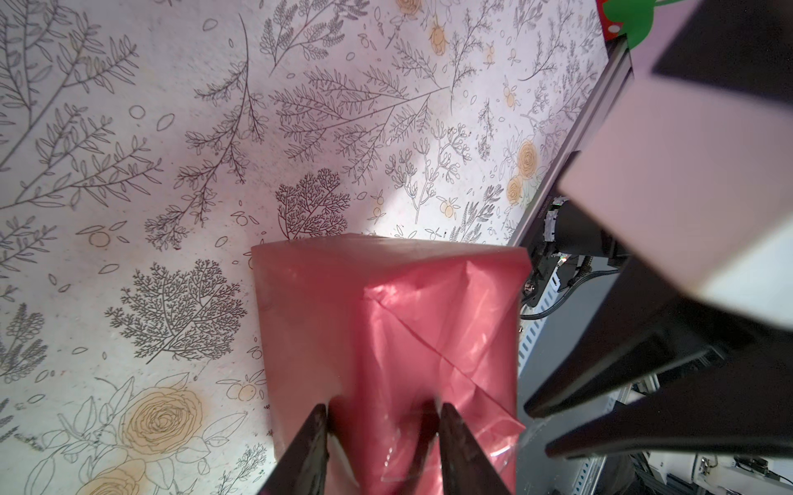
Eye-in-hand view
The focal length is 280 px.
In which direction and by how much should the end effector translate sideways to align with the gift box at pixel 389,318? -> It comes to 0.2cm to the right.
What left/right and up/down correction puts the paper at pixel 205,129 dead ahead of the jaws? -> Slide 9.9cm to the left and 7.9cm up.
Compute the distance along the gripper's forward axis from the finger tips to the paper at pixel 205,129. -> That'd be 11.0cm.
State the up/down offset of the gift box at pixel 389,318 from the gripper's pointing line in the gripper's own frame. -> 4.0cm up in the tool frame.
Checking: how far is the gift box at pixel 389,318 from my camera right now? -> The gift box at pixel 389,318 sits about 7.6cm away.
